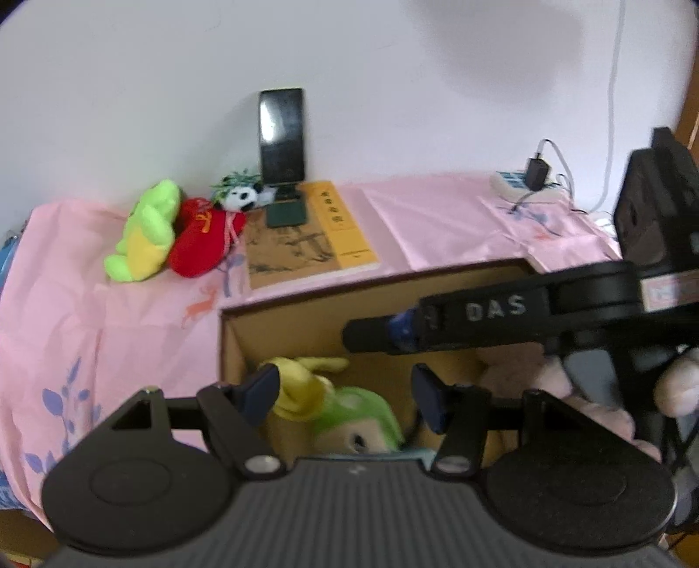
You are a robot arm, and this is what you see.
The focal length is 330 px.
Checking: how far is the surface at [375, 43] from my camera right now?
I'd say 17.0 inches.
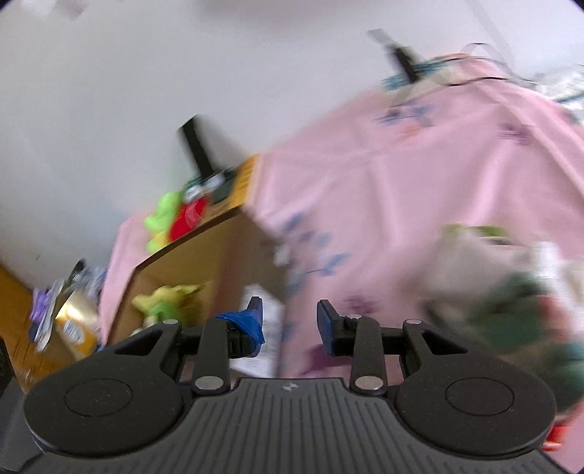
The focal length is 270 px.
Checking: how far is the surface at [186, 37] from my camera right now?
I'd say 18.2 inches.
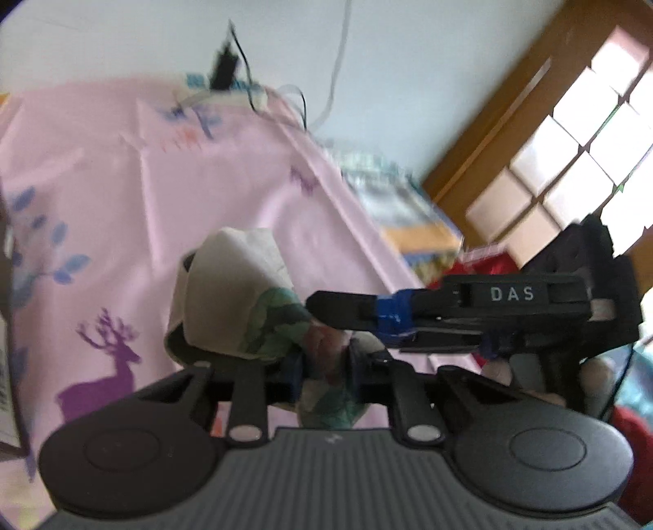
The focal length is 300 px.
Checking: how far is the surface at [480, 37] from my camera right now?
I'd say 28.2 inches.
